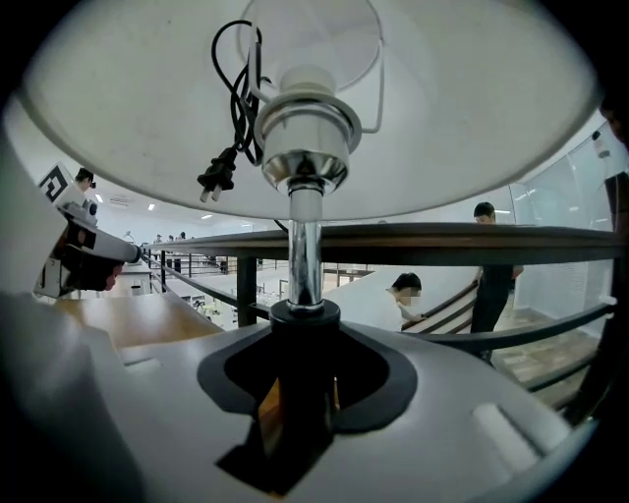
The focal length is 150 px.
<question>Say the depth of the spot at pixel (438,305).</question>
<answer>53.1 inches.</answer>
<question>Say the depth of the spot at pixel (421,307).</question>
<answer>56.9 inches.</answer>
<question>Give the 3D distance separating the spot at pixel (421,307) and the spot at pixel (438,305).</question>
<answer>8.3 inches.</answer>
